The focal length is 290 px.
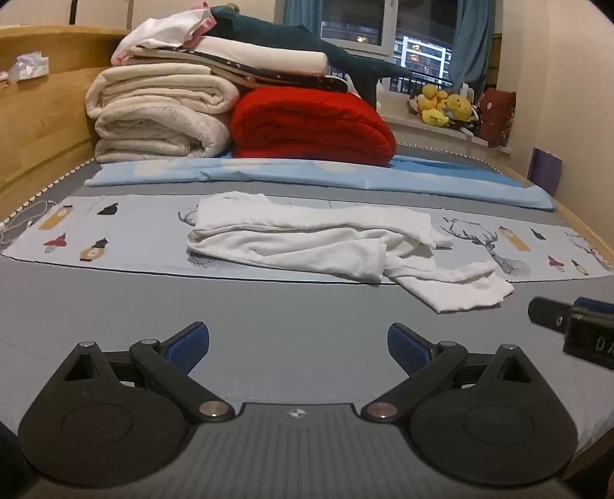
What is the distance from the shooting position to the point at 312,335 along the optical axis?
0.36 m

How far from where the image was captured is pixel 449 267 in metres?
0.51

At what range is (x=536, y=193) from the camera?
36.38 inches

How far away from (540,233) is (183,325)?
1.02 meters

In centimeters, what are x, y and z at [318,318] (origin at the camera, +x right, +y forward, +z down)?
(2.4, 38.2, 8.4)

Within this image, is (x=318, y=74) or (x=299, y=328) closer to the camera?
(x=299, y=328)

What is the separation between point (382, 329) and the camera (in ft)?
1.21

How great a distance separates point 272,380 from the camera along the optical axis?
296mm

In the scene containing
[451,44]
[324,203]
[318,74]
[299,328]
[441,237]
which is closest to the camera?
[299,328]

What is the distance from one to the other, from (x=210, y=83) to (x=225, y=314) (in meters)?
0.84

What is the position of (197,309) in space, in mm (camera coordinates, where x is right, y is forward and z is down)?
(-142, 375, 74)

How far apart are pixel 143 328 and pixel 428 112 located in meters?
1.64

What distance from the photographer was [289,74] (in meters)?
0.87

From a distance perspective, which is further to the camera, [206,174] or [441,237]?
[206,174]

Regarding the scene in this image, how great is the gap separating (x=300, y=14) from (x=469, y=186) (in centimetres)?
162.2

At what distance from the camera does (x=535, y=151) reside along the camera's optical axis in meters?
1.14

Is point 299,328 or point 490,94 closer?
point 299,328

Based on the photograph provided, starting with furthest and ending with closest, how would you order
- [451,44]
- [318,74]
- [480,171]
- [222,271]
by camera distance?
1. [451,44]
2. [480,171]
3. [318,74]
4. [222,271]

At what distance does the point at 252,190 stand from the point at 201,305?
41.8 centimetres

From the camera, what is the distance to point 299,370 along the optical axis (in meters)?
0.31

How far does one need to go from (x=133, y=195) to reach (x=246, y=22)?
82.3 cm

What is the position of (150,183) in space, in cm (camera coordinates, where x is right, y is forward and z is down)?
(-44.3, 74.7, -21.4)

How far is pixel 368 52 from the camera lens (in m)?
1.82
